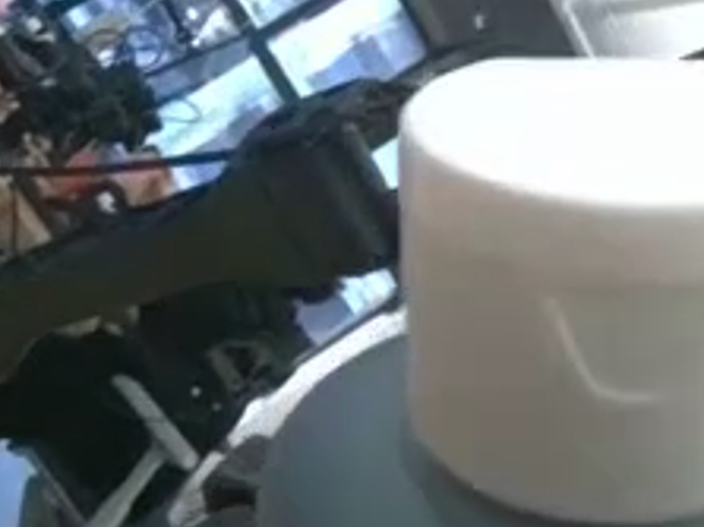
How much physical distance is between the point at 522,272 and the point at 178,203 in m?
0.466

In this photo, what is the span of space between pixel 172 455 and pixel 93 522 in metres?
0.216

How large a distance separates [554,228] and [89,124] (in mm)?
2086

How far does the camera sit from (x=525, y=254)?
6.6 centimetres

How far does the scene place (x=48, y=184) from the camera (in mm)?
1944

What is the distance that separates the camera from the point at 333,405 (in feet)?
0.297

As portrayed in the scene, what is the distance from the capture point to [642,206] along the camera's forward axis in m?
0.062

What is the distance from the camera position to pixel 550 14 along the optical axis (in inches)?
191.20

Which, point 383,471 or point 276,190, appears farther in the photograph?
point 276,190

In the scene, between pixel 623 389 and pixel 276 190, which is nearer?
pixel 623 389

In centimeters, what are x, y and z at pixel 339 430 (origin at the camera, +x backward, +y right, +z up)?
(-8.7, -0.1, -1.4)

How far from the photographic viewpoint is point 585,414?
0.225ft

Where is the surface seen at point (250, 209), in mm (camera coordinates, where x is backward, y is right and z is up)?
(-499, -46, 24)

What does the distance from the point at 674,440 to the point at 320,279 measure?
43.4cm

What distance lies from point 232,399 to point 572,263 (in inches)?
74.05

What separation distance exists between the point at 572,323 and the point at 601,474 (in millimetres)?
12

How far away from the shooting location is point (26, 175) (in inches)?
74.60

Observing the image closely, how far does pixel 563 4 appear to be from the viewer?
4833 millimetres

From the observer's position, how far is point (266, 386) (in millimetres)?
1917

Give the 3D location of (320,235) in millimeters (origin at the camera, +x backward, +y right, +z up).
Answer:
(-491, -14, 12)
